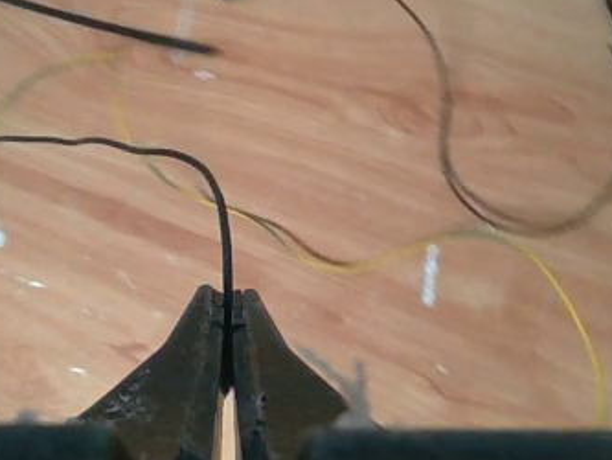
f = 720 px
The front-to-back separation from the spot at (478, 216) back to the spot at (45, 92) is 3.7in.
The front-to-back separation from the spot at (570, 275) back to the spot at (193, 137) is 2.6in.
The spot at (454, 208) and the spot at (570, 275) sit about 2.1in from each other.
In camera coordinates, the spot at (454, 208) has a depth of 12.7in.
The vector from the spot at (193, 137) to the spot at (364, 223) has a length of 4.1in.
